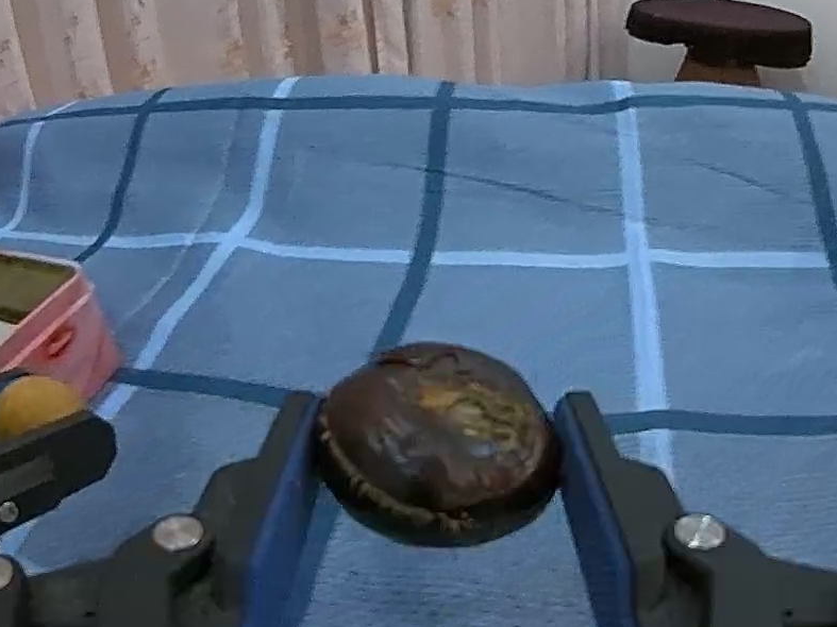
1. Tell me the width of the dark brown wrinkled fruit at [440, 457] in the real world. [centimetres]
Around 4.0 centimetres across.
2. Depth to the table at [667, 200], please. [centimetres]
It's 31.9 centimetres away.
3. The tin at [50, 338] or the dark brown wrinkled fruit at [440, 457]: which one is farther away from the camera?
Probably the tin.
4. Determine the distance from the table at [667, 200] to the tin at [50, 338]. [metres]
Roughly 0.293 metres.
